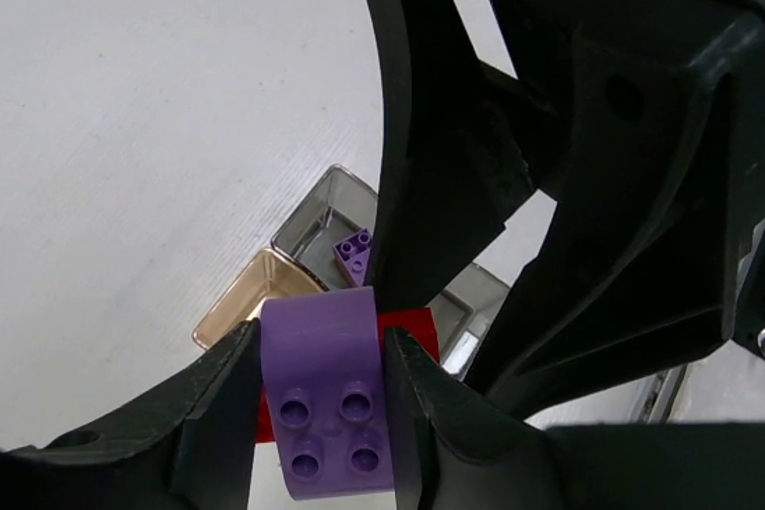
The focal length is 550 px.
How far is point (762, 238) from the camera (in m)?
0.488
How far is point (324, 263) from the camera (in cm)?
44.2
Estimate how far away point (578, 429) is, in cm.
3.4
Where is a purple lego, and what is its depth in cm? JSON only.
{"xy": [321, 359], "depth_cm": 14.5}
